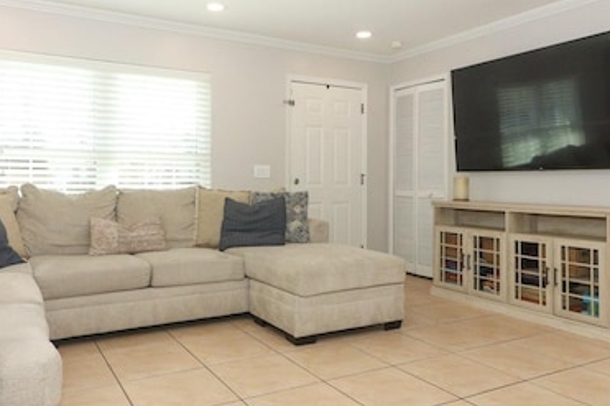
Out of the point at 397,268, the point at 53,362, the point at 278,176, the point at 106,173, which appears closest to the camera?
the point at 53,362

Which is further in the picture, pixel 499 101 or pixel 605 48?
pixel 499 101

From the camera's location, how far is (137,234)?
3782 millimetres

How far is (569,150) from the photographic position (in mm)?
3966

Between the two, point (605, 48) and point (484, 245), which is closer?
point (605, 48)

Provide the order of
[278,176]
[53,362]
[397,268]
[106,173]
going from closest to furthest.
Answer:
1. [53,362]
2. [397,268]
3. [106,173]
4. [278,176]

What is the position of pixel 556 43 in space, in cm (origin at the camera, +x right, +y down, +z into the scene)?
(200, -128, 413)

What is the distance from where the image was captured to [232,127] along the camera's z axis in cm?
484

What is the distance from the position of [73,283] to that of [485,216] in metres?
3.51

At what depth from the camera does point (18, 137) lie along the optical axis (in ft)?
12.7

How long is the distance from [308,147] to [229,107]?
972 mm

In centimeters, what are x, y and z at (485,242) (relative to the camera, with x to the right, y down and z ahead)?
(148, 32, 432)

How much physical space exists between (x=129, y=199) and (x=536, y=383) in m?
3.01

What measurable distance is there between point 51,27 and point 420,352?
3711 mm

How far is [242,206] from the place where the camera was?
415 cm

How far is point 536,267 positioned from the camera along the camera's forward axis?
3.92 m

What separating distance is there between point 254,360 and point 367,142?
332cm

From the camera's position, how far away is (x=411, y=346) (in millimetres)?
3311

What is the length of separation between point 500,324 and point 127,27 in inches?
152

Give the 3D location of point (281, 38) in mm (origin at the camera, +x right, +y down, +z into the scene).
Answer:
(-242, -1663, 5014)

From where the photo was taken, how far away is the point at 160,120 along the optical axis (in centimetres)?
447

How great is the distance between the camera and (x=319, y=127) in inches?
212

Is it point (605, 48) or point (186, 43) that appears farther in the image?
point (186, 43)
